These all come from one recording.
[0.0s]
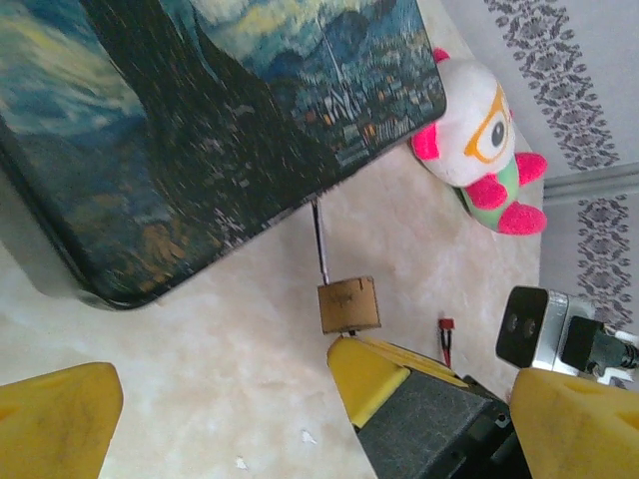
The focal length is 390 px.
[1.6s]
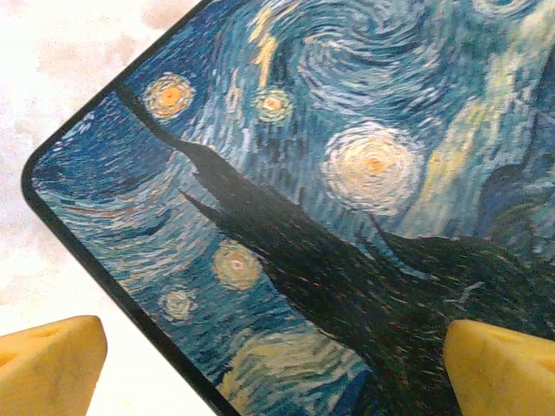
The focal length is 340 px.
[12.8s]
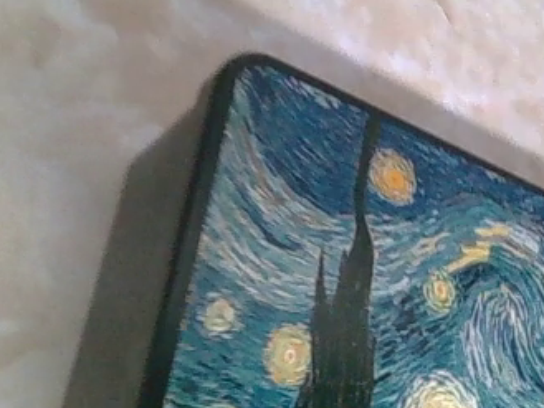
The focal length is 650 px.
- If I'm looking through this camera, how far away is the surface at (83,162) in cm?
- 23.8 cm
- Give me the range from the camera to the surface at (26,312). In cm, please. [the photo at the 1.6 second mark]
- 18.7 cm
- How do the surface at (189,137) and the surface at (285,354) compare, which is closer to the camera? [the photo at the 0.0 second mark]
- the surface at (189,137)
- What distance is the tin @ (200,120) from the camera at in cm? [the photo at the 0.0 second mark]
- 13.1 cm
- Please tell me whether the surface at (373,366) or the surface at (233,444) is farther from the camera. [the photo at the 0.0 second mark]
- the surface at (233,444)
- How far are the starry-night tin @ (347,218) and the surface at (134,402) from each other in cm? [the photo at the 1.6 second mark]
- 15.5 cm
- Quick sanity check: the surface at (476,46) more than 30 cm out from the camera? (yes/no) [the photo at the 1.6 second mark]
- no
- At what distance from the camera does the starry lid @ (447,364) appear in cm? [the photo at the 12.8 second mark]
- 18.7 cm
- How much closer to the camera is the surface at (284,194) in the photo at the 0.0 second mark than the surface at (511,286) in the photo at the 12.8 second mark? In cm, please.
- 5.3 cm
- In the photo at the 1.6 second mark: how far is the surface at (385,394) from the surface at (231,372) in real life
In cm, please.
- 4.4 cm
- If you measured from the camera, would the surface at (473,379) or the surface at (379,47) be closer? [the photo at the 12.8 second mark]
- the surface at (473,379)
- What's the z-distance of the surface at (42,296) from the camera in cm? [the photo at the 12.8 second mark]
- 22.0 cm
